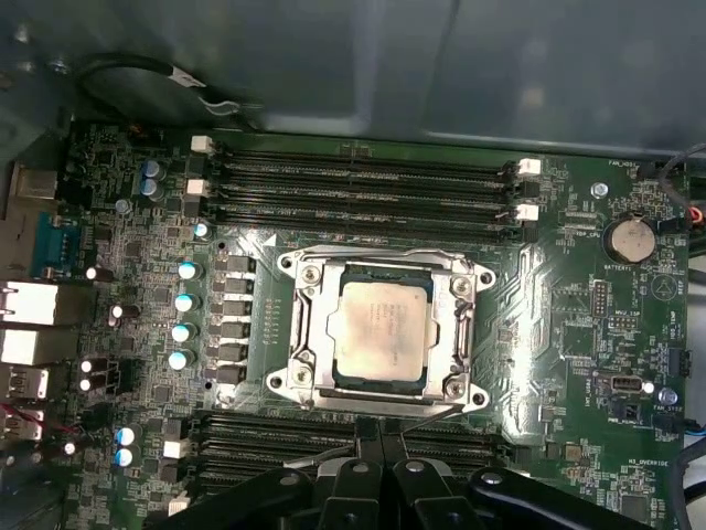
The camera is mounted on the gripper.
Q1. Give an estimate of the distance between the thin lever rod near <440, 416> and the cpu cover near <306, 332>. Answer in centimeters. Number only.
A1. 7.3

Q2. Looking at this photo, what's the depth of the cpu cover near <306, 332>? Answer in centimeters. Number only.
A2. 20.0

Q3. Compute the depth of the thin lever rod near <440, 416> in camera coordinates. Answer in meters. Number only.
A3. 0.200

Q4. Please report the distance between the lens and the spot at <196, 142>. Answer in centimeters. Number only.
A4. 19.4

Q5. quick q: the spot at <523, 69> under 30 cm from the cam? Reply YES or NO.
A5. YES

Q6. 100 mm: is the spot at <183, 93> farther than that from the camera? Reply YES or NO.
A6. YES

